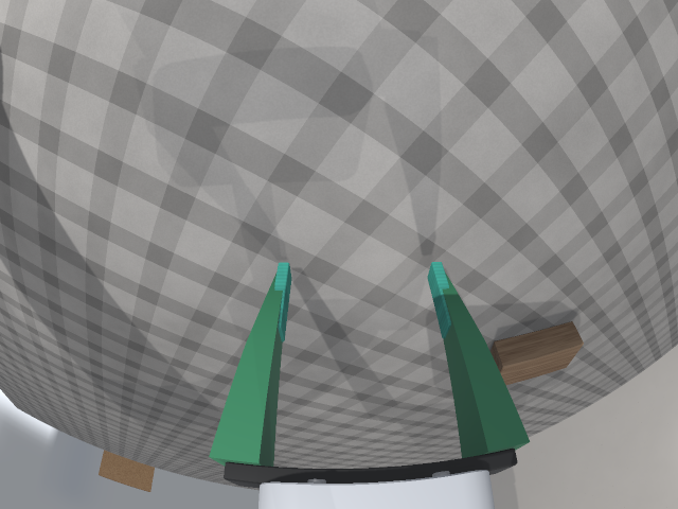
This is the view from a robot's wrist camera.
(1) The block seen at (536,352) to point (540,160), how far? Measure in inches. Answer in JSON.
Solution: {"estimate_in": 5.9}
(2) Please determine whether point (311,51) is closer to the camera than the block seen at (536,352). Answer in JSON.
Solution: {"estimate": true}
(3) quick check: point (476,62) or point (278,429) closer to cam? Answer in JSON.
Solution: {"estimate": "point (476,62)"}
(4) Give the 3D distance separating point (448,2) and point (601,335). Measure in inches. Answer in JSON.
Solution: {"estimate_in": 12.3}
